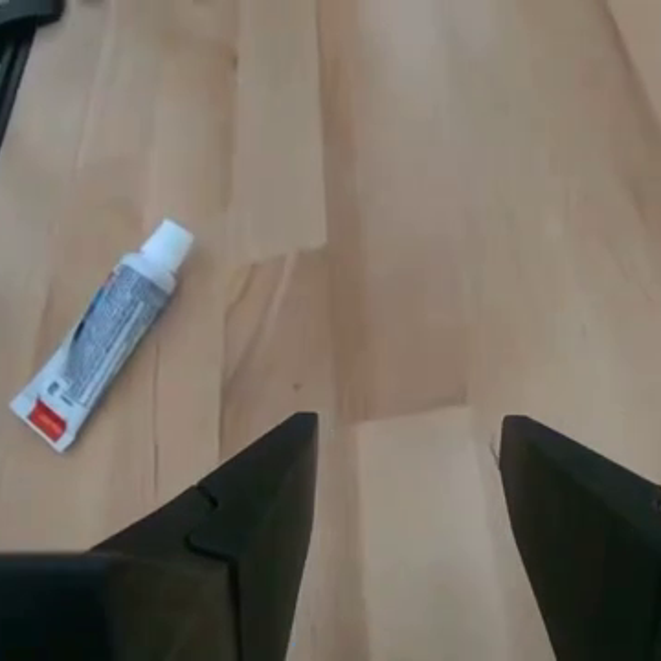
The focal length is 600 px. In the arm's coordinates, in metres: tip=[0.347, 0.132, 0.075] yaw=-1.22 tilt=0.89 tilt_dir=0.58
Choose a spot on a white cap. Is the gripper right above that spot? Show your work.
White cap: pixel (168, 246)
Spot straight below the gripper: (476, 528)
Error right in the picture ≈ -0.116 m
Error up in the picture ≈ 0.115 m
Picture right, in the arm's axes = (cos(yaw), sin(yaw)) = (cos(-1.22), sin(-1.22)) = (0.344, -0.939)
Picture up, in the arm's axes = (-sin(yaw), cos(yaw)) = (0.939, 0.344)
Move = error right × picture right + error up × picture up = -0.116 × (0.344, -0.939) + 0.115 × (0.939, 0.344) = (0.068, 0.148) m
New position = tip + move = (0.347, 0.132) + (0.068, 0.148) = (0.415, 0.280) m
Length of the move = √(0.068² + 0.148²) = 0.163 m
Lined up (within 0.02 m)? 0.163 ≥ 0.02, so no
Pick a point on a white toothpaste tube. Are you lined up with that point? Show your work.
White toothpaste tube: pixel (52, 404)
Spot straight below the gripper: (476, 528)
Error right in the picture ≈ -0.162 m
Error up in the picture ≈ 0.052 m
Picture right, in the arm's axes = (cos(yaw), sin(yaw)) = (cos(-1.22), sin(-1.22)) = (0.344, -0.939)
Picture up, in the arm's axes = (-sin(yaw), cos(yaw)) = (0.939, 0.344)
Move = error right × picture right + error up × picture up = -0.162 × (0.344, -0.939) + 0.052 × (0.939, 0.344) = (-0.007, 0.170) m
New position = tip + move = (0.347, 0.132) + (-0.007, 0.170) = (0.340, 0.302) m
Length of the move = √((-0.007)² + 0.170²) = 0.170 m
Lined up (within 0.02 m)? 0.170 ≥ 0.02, so no
